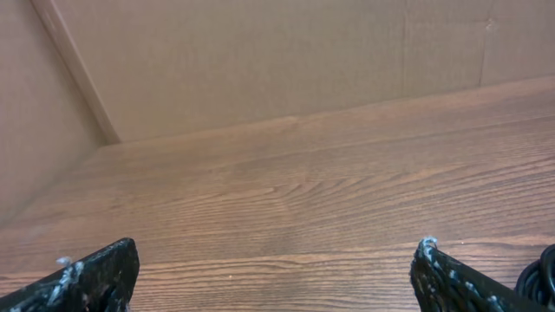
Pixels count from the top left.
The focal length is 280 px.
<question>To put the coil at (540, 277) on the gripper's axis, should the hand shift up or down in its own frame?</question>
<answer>Down.</answer>
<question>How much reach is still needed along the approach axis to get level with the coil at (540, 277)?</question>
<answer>0.079 meters.</answer>
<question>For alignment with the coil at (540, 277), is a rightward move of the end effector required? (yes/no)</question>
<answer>Yes.</answer>
